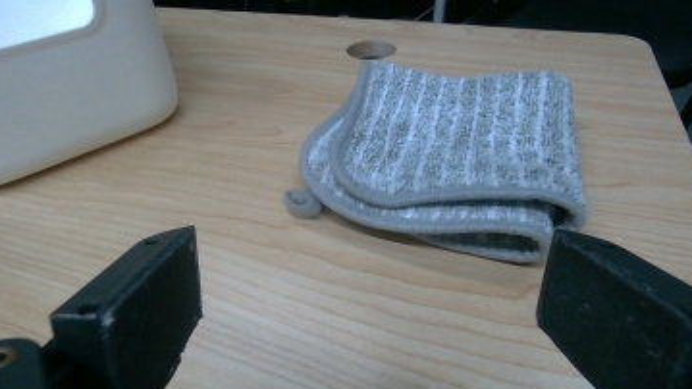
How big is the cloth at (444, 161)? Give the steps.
True span ≈ 15.1 cm
Endpoints: (302, 152), (579, 170)
Span in pixels = √((579 - 302)² + (170 - 152)²) = 278 px
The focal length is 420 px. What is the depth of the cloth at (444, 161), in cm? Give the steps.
Distance from the camera = focal length · true span / span in pixels = 420 · 15.1 / 278 = 22.8 cm
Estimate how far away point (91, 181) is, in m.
0.286
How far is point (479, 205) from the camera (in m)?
0.208
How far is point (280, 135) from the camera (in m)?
0.312
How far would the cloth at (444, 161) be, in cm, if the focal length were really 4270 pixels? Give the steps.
Distance from the camera = focal length · true span / span in pixels = 4270 · 15.1 / 278 = 231.9 cm
